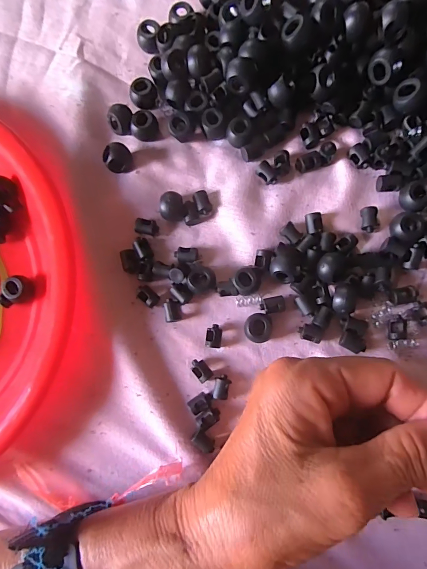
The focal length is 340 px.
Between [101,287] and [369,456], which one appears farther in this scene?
[101,287]

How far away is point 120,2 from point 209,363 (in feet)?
0.853

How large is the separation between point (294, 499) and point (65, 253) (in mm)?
177

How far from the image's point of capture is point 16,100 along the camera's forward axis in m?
0.256

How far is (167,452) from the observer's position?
0.200m

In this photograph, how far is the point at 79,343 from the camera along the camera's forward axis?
20.4 centimetres

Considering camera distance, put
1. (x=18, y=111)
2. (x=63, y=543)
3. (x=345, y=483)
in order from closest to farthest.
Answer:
(x=345, y=483), (x=63, y=543), (x=18, y=111)

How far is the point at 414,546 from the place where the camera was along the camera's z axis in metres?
0.182

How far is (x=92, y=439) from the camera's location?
20.8cm

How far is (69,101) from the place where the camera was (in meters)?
0.246

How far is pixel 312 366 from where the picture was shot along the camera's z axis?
0.484 ft

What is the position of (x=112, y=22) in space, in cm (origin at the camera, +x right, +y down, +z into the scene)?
(-7.1, -18.1, 26.2)

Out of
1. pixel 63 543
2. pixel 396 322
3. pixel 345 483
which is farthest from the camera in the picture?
pixel 396 322

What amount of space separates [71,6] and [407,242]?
282mm

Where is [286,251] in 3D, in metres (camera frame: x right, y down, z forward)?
(0.045, -0.019, 0.215)

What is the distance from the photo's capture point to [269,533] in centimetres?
11.5

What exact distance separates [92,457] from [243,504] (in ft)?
0.409

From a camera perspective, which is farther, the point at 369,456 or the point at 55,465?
the point at 55,465

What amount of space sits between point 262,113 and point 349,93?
56 mm

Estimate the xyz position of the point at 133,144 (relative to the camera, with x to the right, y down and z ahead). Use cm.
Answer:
(-5.3, -9.2, 24.1)

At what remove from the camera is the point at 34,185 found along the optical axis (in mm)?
219

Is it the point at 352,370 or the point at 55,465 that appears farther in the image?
the point at 55,465

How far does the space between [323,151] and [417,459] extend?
17.6 cm
